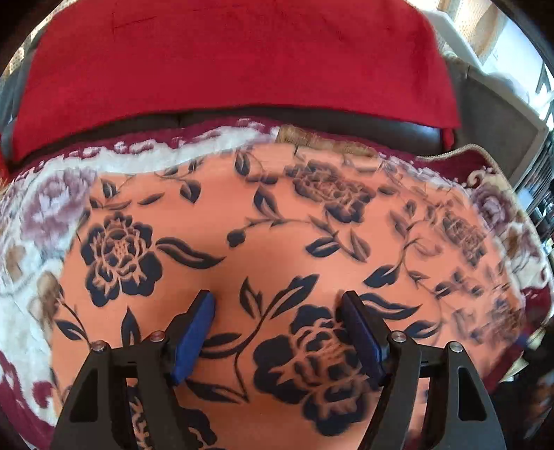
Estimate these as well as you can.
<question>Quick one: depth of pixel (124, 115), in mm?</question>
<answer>about 268 mm</answer>
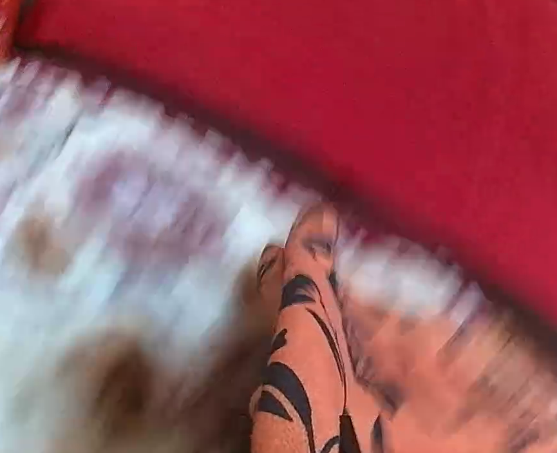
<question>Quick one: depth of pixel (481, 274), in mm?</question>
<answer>about 459 mm</answer>
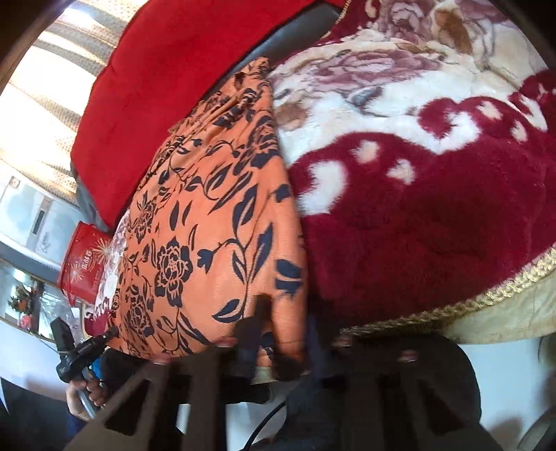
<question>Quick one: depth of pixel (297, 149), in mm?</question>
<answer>about 150 mm</answer>
